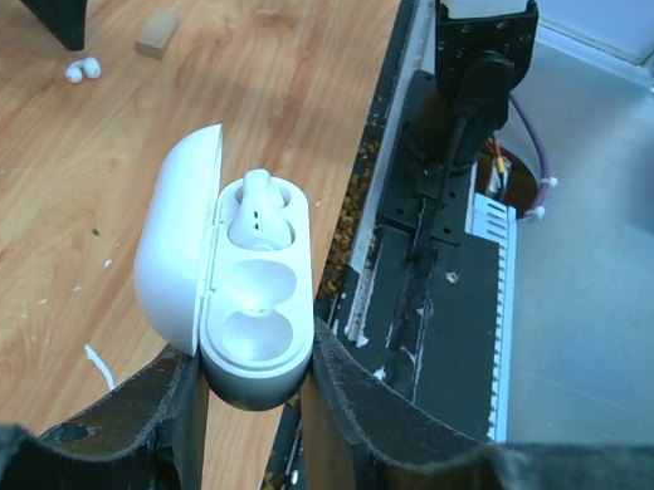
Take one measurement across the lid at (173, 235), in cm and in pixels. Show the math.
True span ~ 1.3 cm
Edge pixels: (143, 231), (209, 240)
Span in pixels = sqrt((209 - 143)**2 + (240 - 231)**2) = 67 px
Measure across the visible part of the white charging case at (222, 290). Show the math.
True span ~ 6.2 cm
Edge pixels: (218, 124), (226, 401)
Span in pixels = sqrt((226 - 218)**2 + (401 - 124)**2) = 277 px
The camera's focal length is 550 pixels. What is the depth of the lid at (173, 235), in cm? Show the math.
Distance from the camera = focal length * true span / span in pixels = 550 * 1.3 / 67 = 10.7 cm
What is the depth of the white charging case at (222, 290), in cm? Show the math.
Distance from the camera = focal length * true span / span in pixels = 550 * 6.2 / 277 = 12.3 cm
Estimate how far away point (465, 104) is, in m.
0.387
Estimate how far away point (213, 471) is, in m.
0.302
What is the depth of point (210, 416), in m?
0.318
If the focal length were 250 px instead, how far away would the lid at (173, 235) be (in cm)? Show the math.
Distance from the camera = focal length * true span / span in pixels = 250 * 1.3 / 67 = 4.9 cm
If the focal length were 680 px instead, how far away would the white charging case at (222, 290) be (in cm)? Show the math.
Distance from the camera = focal length * true span / span in pixels = 680 * 6.2 / 277 = 15.2 cm
